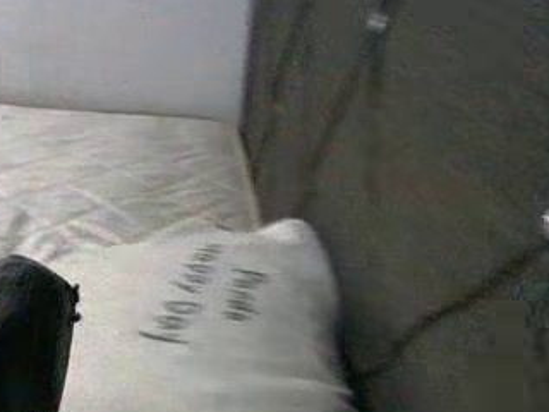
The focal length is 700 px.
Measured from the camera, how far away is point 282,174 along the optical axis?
881mm

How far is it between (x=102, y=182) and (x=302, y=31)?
16.66 inches

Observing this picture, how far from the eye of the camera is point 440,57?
41.9cm

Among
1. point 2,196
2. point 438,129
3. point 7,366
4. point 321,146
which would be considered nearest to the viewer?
point 7,366

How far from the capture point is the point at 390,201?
1.572 ft

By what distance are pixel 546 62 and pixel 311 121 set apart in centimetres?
45.2

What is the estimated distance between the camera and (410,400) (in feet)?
1.344

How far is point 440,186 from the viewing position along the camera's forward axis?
1.307ft

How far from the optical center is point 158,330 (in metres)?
0.458

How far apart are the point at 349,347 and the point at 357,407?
62 millimetres

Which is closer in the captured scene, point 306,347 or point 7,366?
point 7,366

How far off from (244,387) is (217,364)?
2.4 centimetres

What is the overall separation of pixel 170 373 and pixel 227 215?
621 millimetres

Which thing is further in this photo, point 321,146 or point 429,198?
point 321,146

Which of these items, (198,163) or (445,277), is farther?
(198,163)

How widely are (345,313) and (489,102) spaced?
254 mm

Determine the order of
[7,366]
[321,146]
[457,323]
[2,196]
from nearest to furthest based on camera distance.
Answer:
[7,366] → [457,323] → [321,146] → [2,196]

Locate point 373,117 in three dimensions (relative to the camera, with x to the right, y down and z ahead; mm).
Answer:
(73, -65, 536)

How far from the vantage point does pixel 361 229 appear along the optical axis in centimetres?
54.1

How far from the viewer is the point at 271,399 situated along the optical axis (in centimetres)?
41.7

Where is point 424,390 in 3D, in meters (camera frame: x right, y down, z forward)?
(0.084, 0.104, 0.391)

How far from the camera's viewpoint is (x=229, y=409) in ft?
1.299

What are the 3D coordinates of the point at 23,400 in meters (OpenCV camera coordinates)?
(-0.028, 0.022, 0.076)
